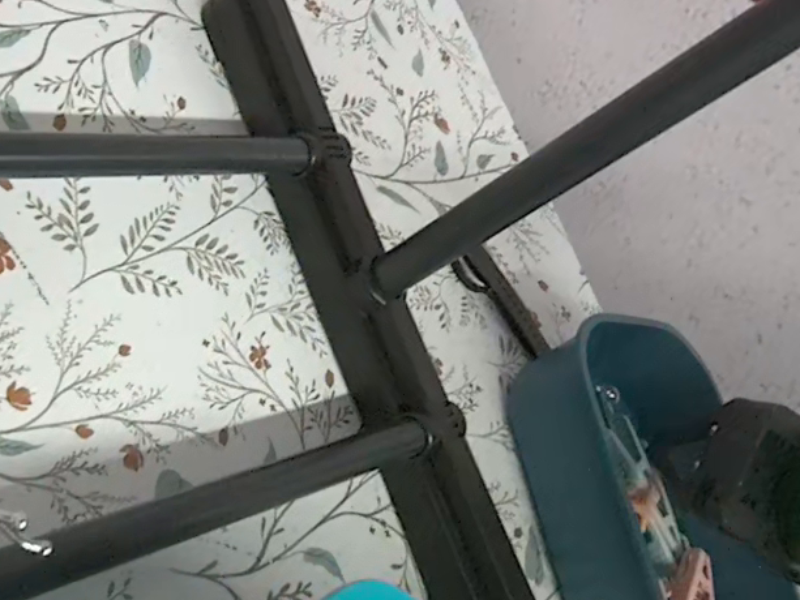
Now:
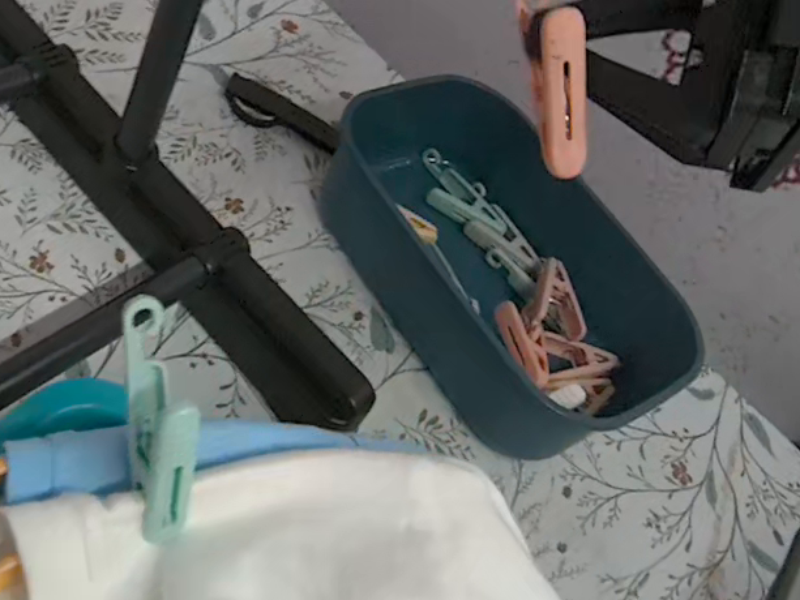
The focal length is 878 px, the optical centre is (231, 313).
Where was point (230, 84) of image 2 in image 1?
hidden
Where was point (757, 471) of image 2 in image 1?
out of view
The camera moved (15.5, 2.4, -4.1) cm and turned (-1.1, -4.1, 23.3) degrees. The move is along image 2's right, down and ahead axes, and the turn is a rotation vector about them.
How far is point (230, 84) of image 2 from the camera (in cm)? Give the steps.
Match in image 1: hidden, so can't triangulate
Depth by eye ~ 60.1 cm
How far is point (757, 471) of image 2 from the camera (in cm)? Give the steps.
Match in image 1: out of view, so can't triangulate
Depth by eye ~ 57.3 cm
